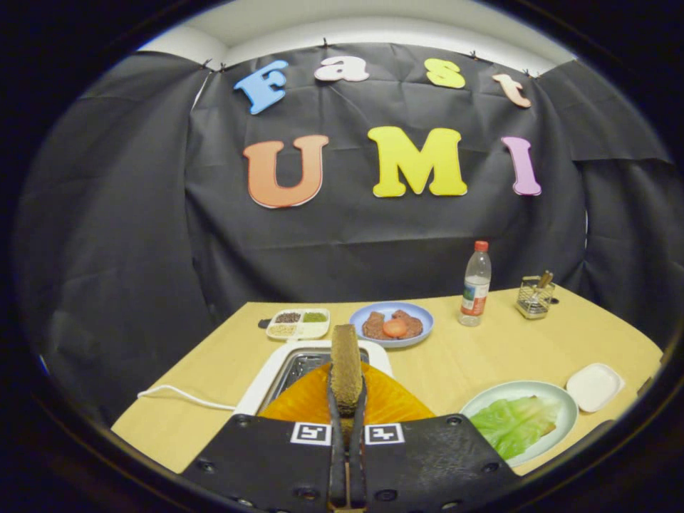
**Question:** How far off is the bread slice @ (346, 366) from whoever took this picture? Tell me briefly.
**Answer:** Somewhere near 10.4 centimeters.

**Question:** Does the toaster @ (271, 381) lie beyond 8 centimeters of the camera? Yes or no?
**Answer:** yes

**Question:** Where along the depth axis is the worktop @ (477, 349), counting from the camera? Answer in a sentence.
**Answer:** The depth is 38.4 centimeters.

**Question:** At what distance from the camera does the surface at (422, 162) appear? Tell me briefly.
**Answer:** Close to 73.0 centimeters.

